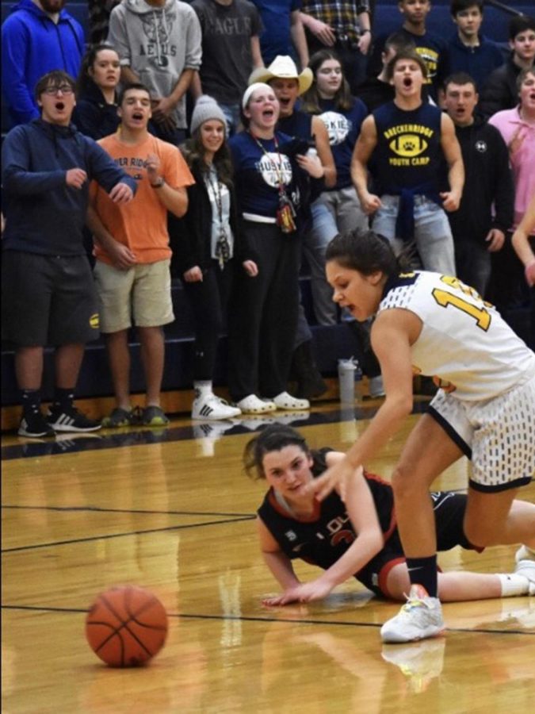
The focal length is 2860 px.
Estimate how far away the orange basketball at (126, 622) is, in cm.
877.1
